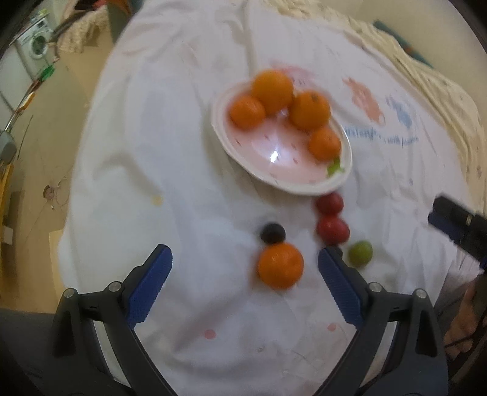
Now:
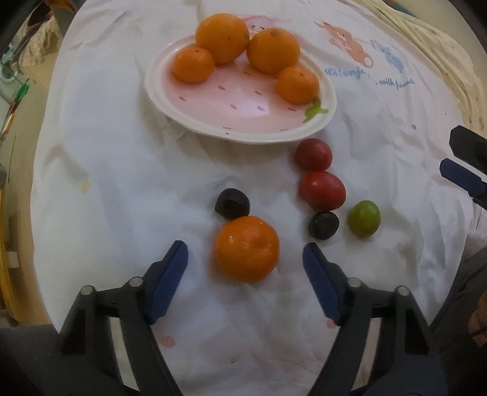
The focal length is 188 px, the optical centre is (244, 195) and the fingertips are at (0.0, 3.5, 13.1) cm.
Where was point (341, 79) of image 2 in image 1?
[357, 138]
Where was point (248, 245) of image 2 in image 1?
[286, 262]
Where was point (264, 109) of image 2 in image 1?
[298, 162]
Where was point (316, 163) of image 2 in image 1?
[331, 210]
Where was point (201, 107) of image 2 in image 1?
[252, 152]
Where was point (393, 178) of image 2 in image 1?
[387, 224]
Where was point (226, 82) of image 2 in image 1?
[270, 132]
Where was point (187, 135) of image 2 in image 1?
[242, 175]
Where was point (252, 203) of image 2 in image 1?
[286, 234]
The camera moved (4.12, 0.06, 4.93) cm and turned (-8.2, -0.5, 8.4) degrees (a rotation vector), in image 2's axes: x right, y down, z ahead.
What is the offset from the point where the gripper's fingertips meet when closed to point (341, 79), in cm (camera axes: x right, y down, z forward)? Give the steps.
Match in image 1: (357, 138)
Lens distortion: too large to triangulate
Depth ≈ 19.5 cm
Right of the camera ≈ 13.2 cm
Down from the camera ≈ -15.9 cm
Offset = (right, down, depth) - fingertips = (13.2, -15.9, 19.5) - (0.0, 3.5, 13.1) = (13.2, -19.4, 6.4) cm
Between the fingers? no
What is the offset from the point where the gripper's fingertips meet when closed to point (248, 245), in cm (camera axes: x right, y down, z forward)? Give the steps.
Match in image 1: (286, 262)
Lens distortion: too large to triangulate
Depth ≈ 10.6 cm
Right of the camera = (x - centre x) * depth / focal length = (248 - 244) * 10.6 / 188 = 0.2 cm
Down from the camera = (y - centre y) * depth / focal length = (245 - 195) * 10.6 / 188 = 2.8 cm
Offset = (right, down, depth) - fingertips = (0.2, 2.8, 10.6) - (0.0, 3.5, 13.1) = (0.2, -0.7, -2.5) cm
Between the fingers? maybe
